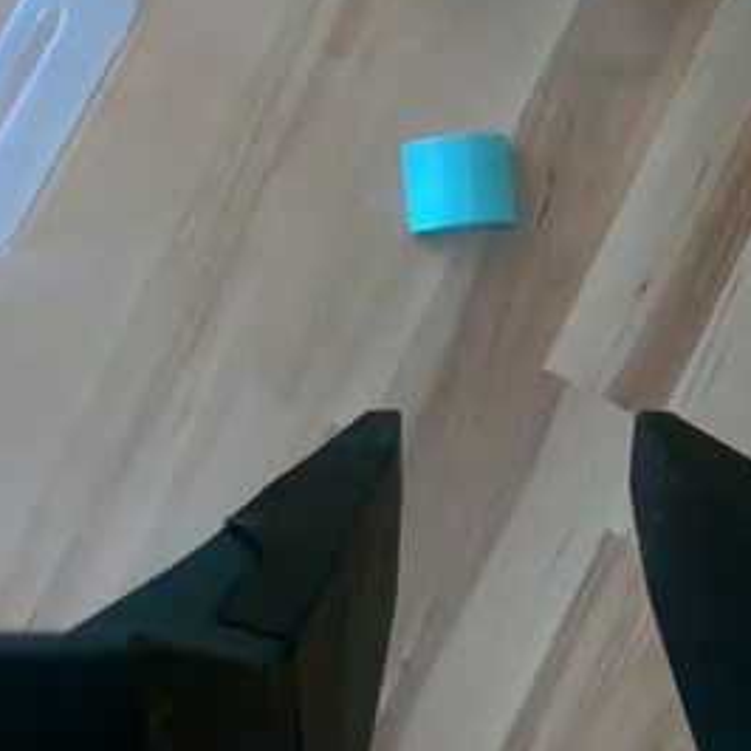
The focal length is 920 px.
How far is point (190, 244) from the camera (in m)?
0.311
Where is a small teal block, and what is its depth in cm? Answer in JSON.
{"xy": [453, 165], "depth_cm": 29.8}
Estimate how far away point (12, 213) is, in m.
0.305
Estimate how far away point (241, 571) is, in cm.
6.7
